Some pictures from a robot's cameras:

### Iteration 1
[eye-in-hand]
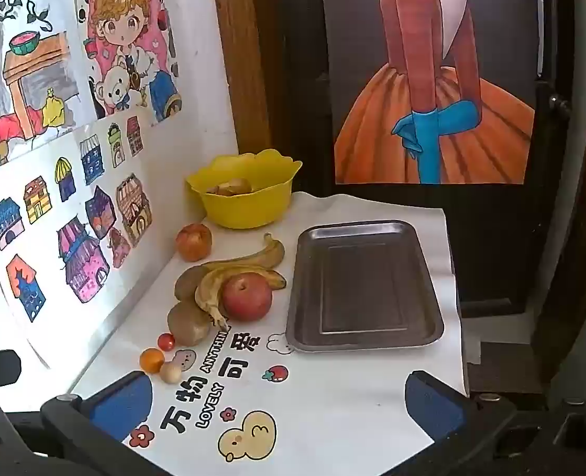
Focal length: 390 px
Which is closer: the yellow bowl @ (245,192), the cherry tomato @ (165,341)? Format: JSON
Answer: {"result": "cherry tomato"}

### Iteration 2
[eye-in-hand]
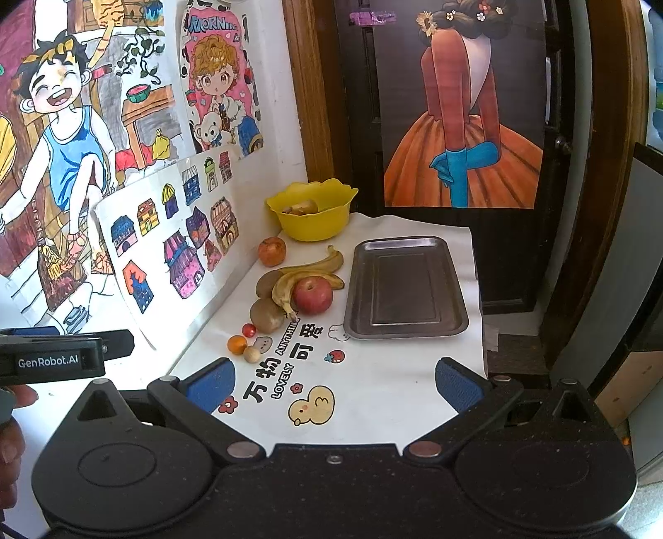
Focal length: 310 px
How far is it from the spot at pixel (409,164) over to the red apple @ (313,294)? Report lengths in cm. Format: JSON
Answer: {"result_cm": 66.8}
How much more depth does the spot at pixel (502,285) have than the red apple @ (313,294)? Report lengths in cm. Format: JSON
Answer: {"result_cm": 70.7}
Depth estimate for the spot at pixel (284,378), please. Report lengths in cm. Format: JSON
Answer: {"result_cm": 43.9}
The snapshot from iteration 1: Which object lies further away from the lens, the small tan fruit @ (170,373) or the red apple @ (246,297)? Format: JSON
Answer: {"result": "red apple"}
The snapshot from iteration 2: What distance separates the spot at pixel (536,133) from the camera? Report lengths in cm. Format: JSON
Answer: {"result_cm": 80.3}
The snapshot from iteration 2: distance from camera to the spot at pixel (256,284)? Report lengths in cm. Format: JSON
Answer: {"result_cm": 62.8}
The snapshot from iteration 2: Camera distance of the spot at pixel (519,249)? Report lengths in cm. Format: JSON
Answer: {"result_cm": 109.6}
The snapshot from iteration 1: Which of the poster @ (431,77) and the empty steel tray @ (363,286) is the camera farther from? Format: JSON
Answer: {"result": "poster"}
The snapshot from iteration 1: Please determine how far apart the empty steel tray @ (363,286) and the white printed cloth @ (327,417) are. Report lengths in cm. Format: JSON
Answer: {"result_cm": 22.9}
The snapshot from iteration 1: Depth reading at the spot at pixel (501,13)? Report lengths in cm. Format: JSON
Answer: {"result_cm": 79.6}
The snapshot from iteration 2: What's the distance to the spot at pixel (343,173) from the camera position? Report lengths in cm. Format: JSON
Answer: {"result_cm": 87.1}
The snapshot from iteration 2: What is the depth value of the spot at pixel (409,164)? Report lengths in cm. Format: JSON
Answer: {"result_cm": 95.1}
